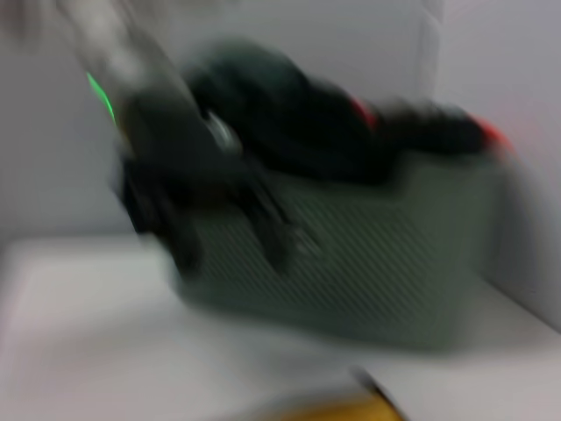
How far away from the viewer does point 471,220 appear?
47.5 centimetres

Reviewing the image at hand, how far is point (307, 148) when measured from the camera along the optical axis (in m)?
0.500

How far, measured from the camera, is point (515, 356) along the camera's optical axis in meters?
0.555

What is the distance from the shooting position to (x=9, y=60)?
630 millimetres

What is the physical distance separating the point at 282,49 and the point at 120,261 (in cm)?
36.0

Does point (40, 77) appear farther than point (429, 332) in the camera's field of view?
Yes

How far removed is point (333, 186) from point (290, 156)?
5.0cm

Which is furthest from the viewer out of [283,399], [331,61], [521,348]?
[331,61]

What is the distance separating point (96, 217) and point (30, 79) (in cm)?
19.0

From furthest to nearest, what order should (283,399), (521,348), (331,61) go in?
(331,61) → (521,348) → (283,399)

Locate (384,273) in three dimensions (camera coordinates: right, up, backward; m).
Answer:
(0.093, -0.058, -0.503)

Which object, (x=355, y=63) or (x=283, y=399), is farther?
(x=355, y=63)

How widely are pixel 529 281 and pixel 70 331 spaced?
1.758ft

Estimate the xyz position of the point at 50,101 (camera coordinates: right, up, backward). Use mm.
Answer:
(-291, 136, -660)

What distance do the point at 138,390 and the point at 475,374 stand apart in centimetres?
31.7

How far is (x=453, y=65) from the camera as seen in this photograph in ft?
2.465

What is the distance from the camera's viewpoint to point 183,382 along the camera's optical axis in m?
0.488

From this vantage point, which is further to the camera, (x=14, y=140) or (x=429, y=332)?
(x=14, y=140)

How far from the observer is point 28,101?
653 millimetres

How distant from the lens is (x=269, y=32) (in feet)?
2.263

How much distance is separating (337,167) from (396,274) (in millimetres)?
115

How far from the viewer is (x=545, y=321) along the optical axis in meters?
0.631

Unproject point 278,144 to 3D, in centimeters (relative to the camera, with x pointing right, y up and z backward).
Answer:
(-0.8, 6.4, -50.2)
